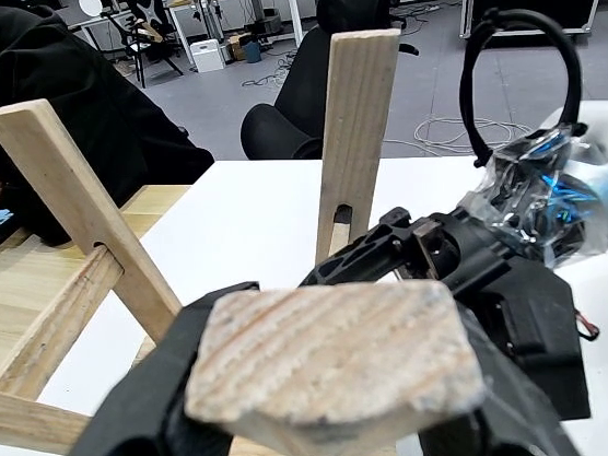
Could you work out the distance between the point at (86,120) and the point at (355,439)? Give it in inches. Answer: Around 27.8in, point to point.
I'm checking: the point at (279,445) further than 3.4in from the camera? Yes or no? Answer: no
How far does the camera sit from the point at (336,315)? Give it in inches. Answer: Depth: 2.4in.
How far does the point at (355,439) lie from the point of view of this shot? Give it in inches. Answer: 2.2in, roughly.
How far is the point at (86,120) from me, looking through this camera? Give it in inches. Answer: Approximately 24.0in.
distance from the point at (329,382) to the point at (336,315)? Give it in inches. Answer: Around 0.5in.
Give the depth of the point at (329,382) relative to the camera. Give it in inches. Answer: The point at (329,382) sits about 2.1in away.
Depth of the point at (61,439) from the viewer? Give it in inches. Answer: Its depth is about 5.4in.
